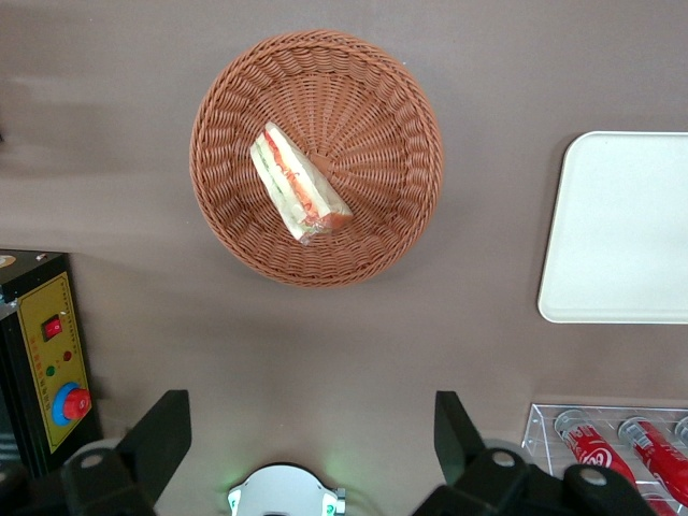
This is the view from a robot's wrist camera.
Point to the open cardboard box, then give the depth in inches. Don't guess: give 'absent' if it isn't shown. absent
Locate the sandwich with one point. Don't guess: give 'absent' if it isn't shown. x=298, y=186
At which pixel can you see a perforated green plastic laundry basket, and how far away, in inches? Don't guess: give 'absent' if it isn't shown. absent
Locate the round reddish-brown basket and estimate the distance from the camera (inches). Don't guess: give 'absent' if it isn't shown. x=397, y=85, 17.9 inches
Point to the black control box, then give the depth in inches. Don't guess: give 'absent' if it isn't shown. x=44, y=364, 21.2 inches
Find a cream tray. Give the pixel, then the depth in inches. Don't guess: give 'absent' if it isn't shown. x=622, y=225, 21.9 inches
